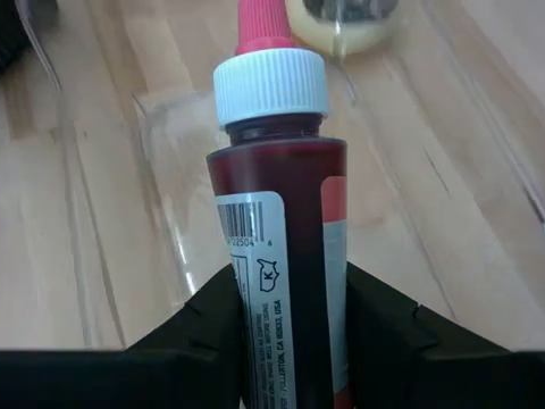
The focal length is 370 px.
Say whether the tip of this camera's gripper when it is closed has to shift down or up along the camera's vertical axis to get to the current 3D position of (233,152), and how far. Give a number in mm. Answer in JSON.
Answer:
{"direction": "up", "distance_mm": 31}

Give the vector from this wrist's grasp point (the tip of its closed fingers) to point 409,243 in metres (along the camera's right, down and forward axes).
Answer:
(0.073, 0.003, 0.105)

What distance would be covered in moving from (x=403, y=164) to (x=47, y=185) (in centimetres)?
22.8

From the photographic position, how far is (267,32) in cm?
8.0

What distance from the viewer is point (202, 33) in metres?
0.269

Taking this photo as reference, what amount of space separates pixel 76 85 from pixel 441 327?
0.278 meters

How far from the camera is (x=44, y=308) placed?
0.207 meters

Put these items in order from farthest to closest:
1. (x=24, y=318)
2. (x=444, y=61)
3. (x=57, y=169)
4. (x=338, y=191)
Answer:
(x=444, y=61) > (x=57, y=169) > (x=24, y=318) > (x=338, y=191)

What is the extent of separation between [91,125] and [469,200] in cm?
24.8

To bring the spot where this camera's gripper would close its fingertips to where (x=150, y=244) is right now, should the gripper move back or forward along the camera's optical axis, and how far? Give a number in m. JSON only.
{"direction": "forward", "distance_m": 0.108}

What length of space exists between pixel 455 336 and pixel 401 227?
0.161m

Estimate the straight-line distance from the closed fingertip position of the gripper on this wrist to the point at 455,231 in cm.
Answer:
14.7

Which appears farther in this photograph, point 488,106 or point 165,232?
point 488,106

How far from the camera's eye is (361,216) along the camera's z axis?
0.221 m

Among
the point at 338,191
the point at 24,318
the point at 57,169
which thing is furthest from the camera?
the point at 57,169

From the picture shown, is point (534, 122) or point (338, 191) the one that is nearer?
point (338, 191)

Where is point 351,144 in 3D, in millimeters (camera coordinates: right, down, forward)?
(50, -38, 237)

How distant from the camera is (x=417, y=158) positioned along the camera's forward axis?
0.233 meters

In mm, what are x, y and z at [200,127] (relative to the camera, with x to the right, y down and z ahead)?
(-48, -51, 244)

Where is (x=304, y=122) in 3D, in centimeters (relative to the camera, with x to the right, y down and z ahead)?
(0.7, -1.7, 7.8)

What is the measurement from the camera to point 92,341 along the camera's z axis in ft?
0.658

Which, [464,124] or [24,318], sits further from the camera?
[464,124]

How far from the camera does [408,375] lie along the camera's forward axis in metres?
0.062

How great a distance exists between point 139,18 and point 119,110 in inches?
3.19

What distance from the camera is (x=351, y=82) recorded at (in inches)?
9.94

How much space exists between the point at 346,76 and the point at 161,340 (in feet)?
0.766

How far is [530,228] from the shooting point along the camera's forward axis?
21.6 centimetres
